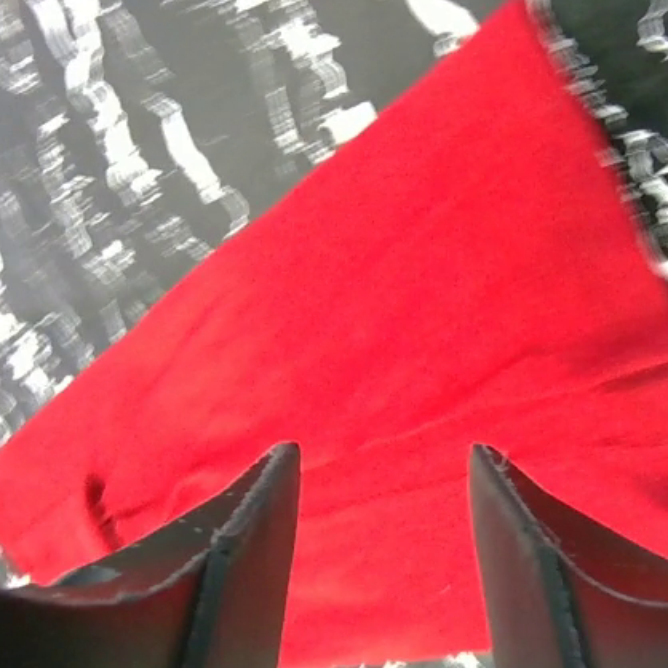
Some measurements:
Operator: State the distance between the gripper fingertips and the red cloth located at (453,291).
A: 0.986 metres
B: 0.500 metres
C: 0.254 metres
D: 0.129 metres
Robot: D
